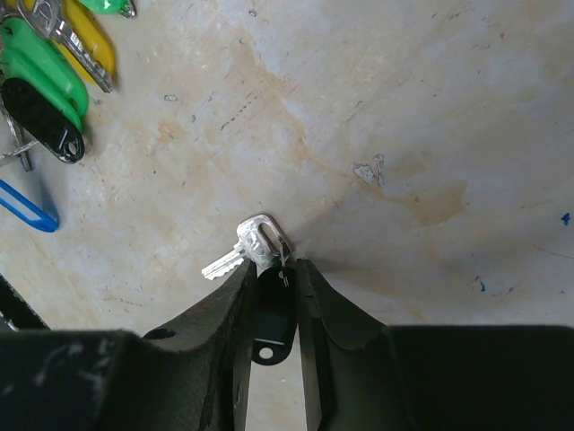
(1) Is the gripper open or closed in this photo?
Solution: Closed
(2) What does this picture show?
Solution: A dark gripper holds a black tag with a silver key attached above a pale, stained surface, with more keys and colourful tags at the upper left.
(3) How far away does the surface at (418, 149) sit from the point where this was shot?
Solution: That's 11.7cm.
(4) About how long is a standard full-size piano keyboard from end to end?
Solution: A full-size piano keyboard is about 1.2 metres long.
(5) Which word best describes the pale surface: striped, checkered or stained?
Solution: Stained
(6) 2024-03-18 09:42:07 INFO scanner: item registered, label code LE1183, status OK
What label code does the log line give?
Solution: LE1183
